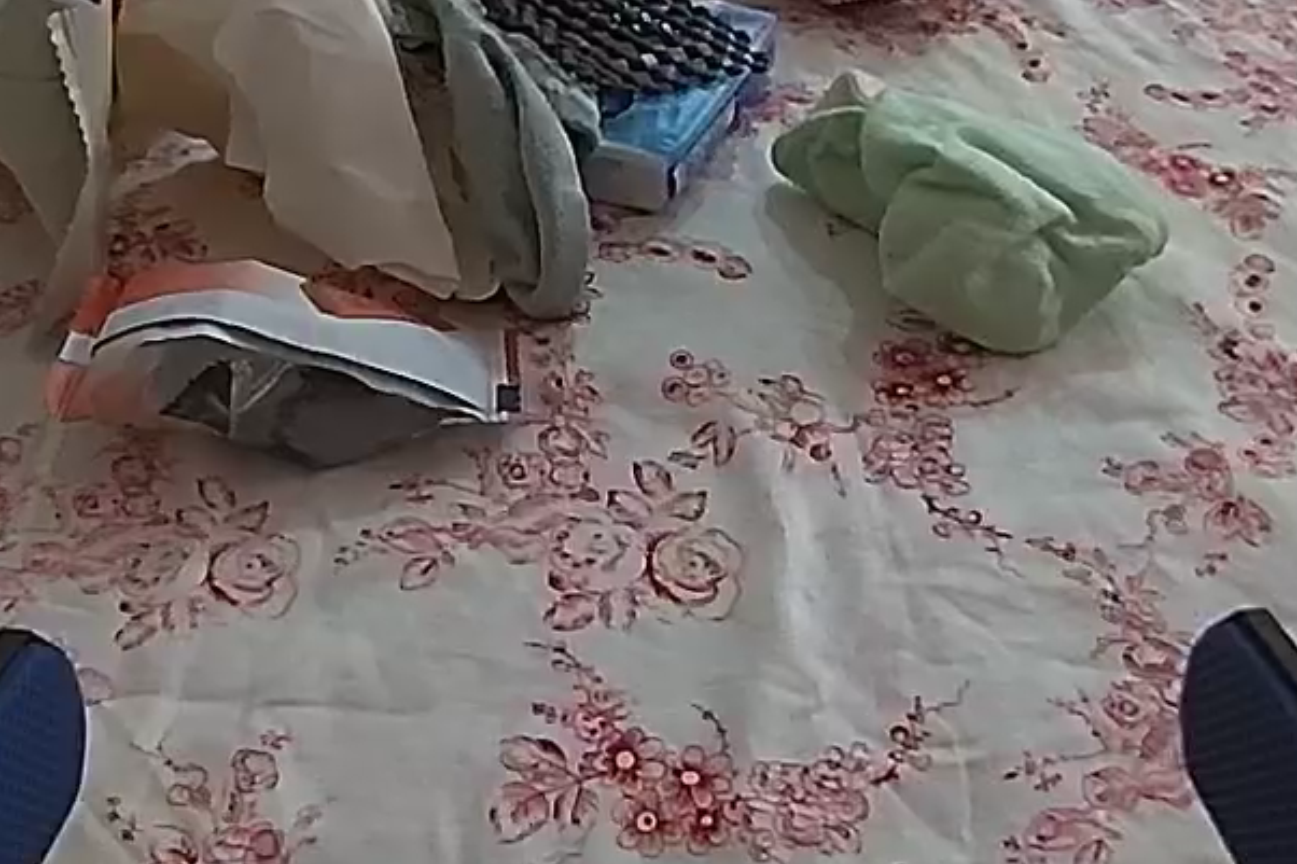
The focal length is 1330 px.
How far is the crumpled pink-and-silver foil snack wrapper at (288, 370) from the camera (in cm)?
24.9
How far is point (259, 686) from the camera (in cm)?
20.3
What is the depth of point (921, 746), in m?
0.192
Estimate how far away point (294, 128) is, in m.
0.267
